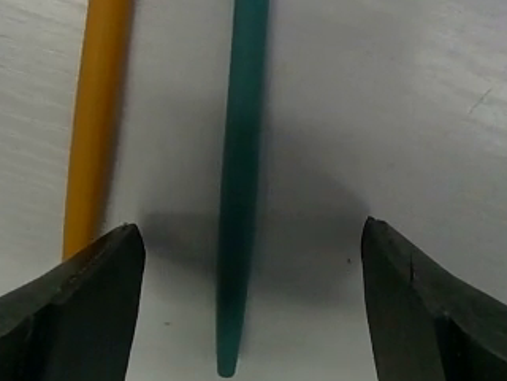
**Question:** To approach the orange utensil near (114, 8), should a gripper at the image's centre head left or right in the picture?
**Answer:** Left.

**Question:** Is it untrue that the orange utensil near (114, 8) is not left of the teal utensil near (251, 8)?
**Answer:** Yes.

